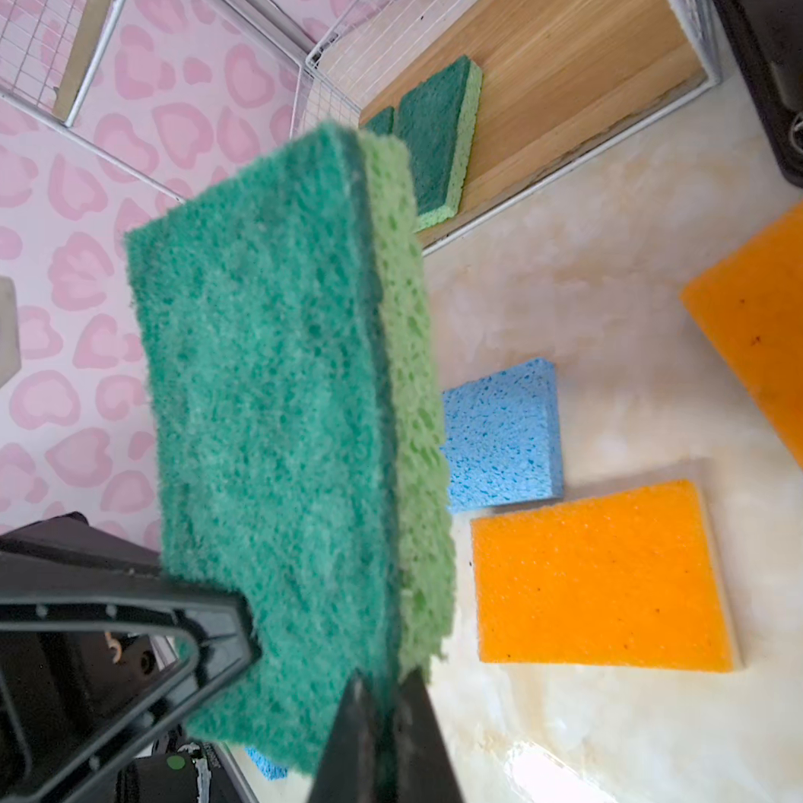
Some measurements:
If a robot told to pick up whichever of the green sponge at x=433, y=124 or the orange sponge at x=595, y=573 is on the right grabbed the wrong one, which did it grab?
the green sponge
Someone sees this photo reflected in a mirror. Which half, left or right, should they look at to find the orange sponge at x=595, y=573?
left
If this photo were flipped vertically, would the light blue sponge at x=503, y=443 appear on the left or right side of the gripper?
right
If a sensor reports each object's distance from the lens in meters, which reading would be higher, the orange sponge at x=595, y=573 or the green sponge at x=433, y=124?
the green sponge
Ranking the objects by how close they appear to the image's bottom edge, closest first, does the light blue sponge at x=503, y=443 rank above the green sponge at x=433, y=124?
yes
